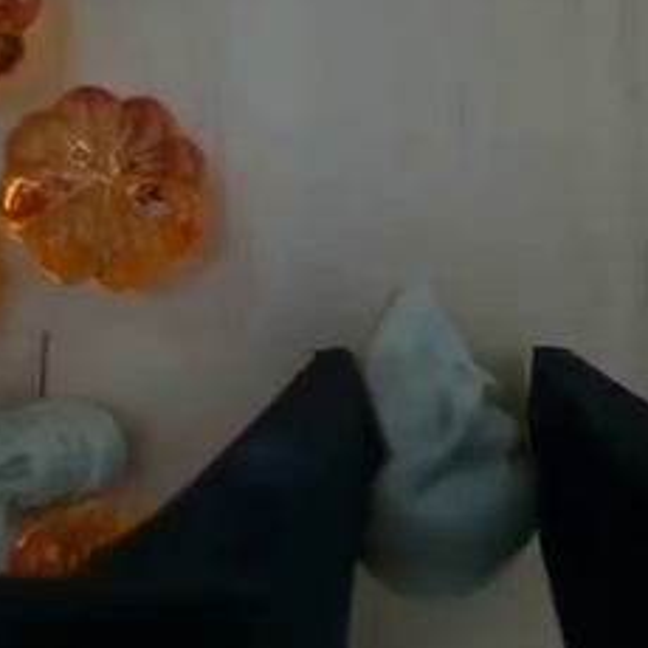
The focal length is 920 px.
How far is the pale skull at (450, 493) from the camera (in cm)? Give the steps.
Physical size: about 2.9 cm
Edge pixels: (450, 322), (450, 595)
Size in the image = 595 - 322 = 273 px
Distance = focal length * physical size / size in the image = 920 * 2.9 / 273 = 9.8 cm
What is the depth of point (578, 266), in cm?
11.5
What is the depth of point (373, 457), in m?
0.10
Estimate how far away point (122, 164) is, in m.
0.10
